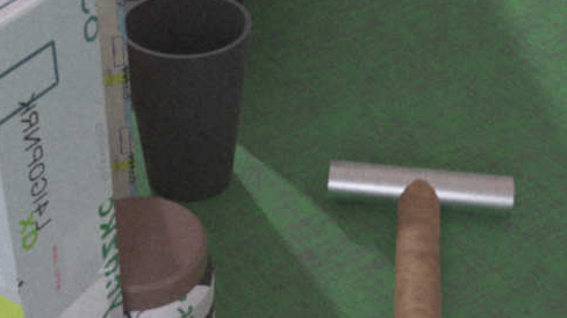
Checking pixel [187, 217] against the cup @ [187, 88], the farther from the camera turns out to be the cup @ [187, 88].
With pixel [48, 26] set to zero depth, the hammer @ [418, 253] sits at 10.5 inches.
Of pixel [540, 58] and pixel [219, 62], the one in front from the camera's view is pixel [219, 62].
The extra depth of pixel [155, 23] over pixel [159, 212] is 6.8 inches.
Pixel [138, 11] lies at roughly 24.8 inches from the camera.
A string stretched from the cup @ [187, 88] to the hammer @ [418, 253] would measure 6.2 inches.
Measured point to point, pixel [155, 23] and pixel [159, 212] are 8.0 inches apart.
